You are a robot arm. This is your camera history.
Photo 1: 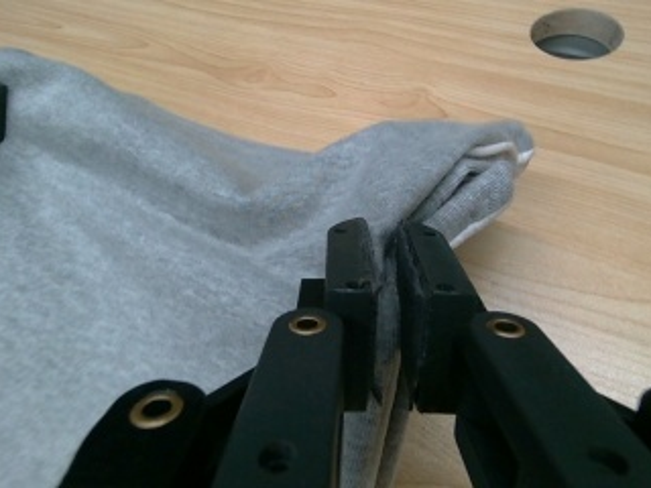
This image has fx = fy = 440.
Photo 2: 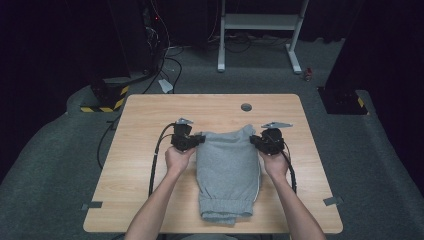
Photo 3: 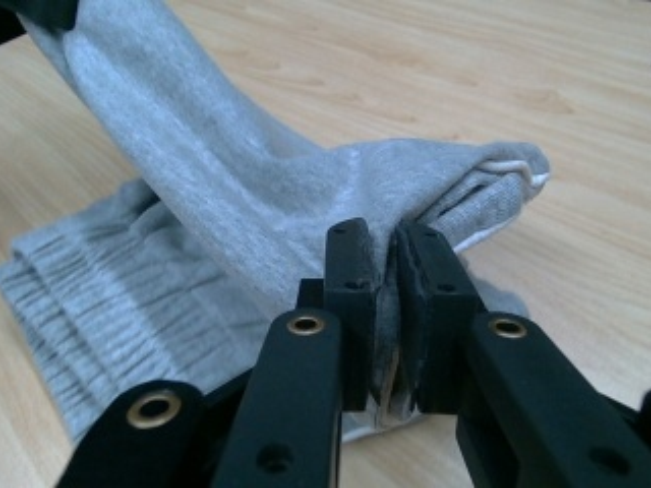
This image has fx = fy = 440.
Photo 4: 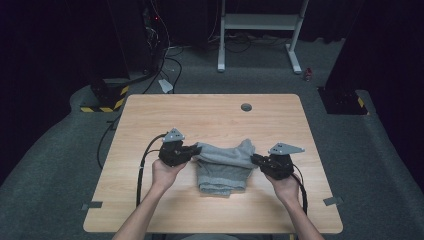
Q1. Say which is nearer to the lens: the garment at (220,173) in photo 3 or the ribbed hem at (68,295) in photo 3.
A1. the garment

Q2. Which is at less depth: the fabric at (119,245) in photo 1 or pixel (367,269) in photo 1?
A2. pixel (367,269) in photo 1

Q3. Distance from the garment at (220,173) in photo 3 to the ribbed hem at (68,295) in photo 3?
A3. about 12.6 cm

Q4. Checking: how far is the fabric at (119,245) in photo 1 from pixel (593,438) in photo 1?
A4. about 17.9 cm

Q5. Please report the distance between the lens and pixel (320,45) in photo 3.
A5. about 37.4 cm

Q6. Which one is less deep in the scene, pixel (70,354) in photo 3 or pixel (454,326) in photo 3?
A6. pixel (454,326) in photo 3

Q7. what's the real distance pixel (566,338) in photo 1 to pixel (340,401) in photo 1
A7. about 13.5 cm

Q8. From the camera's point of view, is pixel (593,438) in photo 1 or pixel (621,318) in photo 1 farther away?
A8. pixel (621,318) in photo 1

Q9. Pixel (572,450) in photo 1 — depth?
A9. about 4.7 cm

